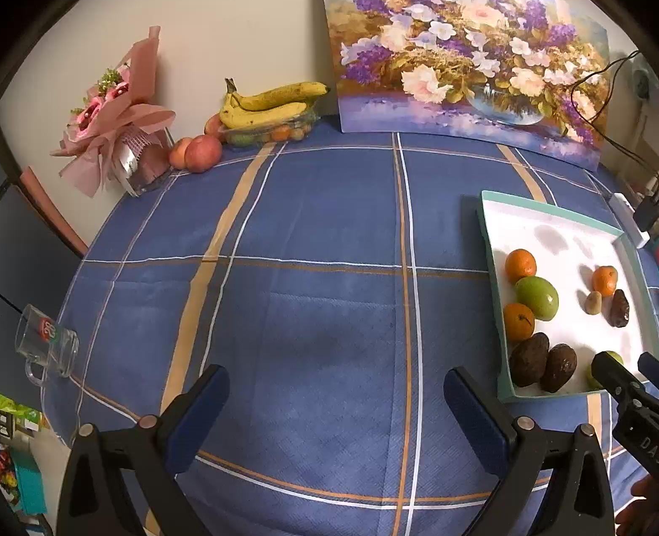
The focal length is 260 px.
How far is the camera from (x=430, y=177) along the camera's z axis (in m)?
0.317

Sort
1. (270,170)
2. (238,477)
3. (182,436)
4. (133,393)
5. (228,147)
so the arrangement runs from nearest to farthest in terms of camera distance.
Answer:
(182,436) < (238,477) < (133,393) < (270,170) < (228,147)

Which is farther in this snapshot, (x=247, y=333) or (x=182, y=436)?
(x=247, y=333)

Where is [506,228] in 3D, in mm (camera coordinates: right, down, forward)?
(210, -52, 254)

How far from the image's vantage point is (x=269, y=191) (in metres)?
0.344

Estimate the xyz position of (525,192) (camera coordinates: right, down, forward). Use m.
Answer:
(0.277, -0.115, 0.279)

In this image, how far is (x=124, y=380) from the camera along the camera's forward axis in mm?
213

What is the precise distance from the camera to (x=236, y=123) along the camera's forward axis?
0.396 meters

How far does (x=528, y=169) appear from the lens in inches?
12.29

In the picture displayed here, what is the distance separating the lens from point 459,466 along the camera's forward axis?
136 mm

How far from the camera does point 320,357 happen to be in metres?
0.207

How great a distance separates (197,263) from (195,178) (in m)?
0.229

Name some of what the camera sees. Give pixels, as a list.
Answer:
- pink bouquet [116, 120]
- glass mug [46, 343]

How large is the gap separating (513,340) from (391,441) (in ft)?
0.430

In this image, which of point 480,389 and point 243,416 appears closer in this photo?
point 480,389

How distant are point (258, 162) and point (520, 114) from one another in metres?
0.483

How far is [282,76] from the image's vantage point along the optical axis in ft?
1.351

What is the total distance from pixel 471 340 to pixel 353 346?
105 millimetres
